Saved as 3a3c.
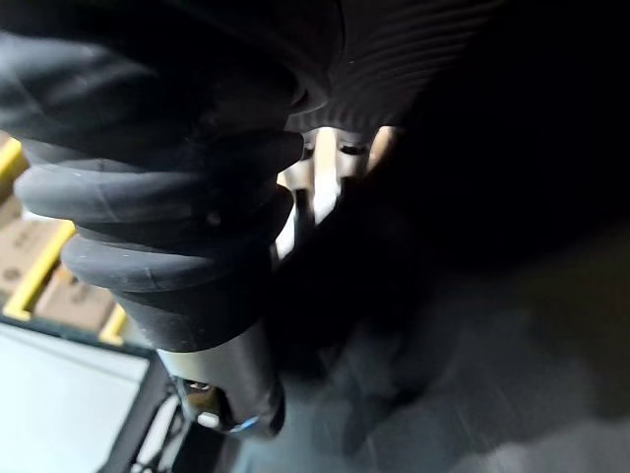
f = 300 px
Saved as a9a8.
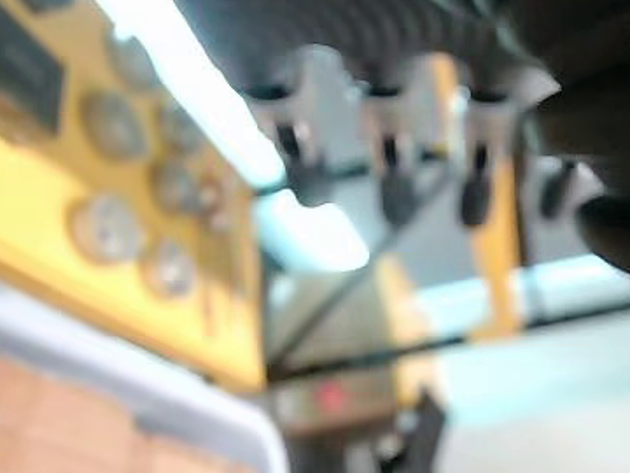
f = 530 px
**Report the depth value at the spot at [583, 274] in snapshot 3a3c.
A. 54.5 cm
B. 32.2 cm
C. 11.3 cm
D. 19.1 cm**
C. 11.3 cm

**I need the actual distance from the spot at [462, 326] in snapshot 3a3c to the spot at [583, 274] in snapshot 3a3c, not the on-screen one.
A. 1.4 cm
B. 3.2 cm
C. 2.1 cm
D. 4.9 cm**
D. 4.9 cm

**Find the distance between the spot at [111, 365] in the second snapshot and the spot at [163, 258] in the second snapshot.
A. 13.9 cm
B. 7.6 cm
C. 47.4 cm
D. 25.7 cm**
C. 47.4 cm

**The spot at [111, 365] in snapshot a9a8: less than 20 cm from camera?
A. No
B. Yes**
A. No

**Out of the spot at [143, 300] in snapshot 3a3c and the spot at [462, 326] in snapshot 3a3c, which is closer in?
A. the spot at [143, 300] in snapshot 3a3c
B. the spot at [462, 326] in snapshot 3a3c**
A. the spot at [143, 300] in snapshot 3a3c

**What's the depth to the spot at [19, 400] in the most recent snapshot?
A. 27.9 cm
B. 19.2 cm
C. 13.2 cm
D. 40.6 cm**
B. 19.2 cm

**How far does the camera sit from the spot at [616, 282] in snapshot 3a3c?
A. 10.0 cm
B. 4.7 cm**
A. 10.0 cm

